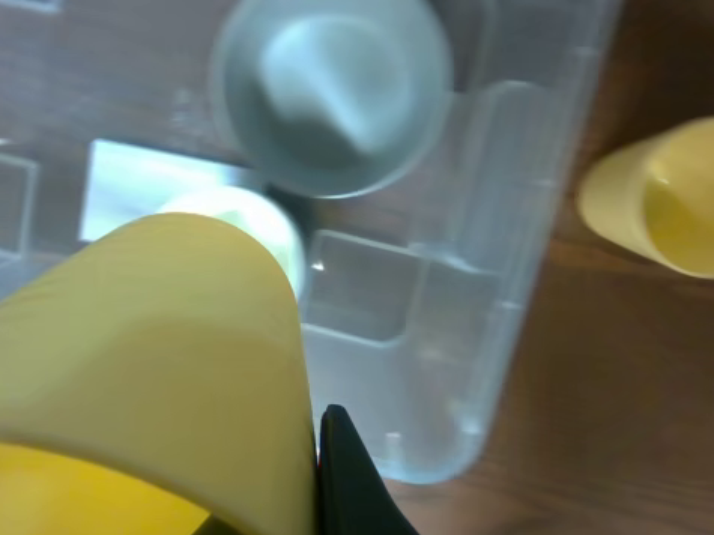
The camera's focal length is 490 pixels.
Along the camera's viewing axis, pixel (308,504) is 7 cm out.
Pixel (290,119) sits 32 cm from the camera.
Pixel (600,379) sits 35 cm from the camera.
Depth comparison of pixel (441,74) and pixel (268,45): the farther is pixel (268,45).
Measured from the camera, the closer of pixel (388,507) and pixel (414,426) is pixel (388,507).
